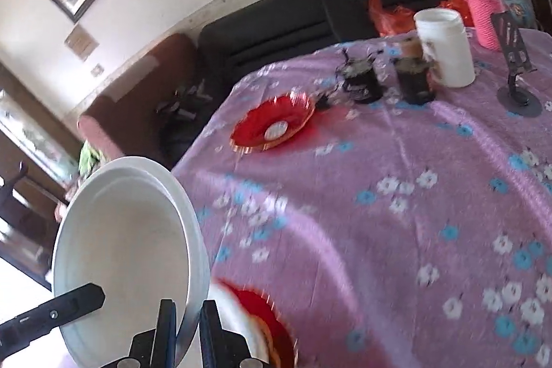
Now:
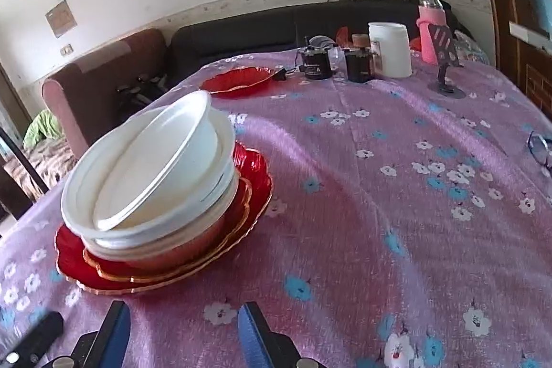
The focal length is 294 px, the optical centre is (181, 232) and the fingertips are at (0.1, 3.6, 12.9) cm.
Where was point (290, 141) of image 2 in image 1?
[337, 265]
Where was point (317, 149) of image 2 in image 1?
[369, 277]
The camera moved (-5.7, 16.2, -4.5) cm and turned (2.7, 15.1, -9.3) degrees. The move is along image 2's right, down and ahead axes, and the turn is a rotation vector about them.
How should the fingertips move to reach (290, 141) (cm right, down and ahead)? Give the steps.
Same point in image 1: (337, 265)
Lens distortion: too large to triangulate
Depth ≈ 31.0 cm
Right of the camera ≈ 12.5 cm
Down from the camera ≈ -10.5 cm
From the fingertips = (right, down, depth) − fingertips = (12.5, -10.5, 31.0) − (0.1, 3.6, 12.9) = (12.4, -14.1, 18.1) cm
Between the fingers? no
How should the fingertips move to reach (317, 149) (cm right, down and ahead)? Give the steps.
Same point in image 1: (369, 277)
Lens distortion: too large to triangulate
Depth ≈ 29.0 cm
Right of the camera ≈ 15.0 cm
Down from the camera ≈ -9.2 cm
From the fingertips = (right, down, depth) − fingertips = (15.0, -9.2, 29.0) − (0.1, 3.6, 12.9) = (14.9, -12.8, 16.1) cm
Between the fingers? no
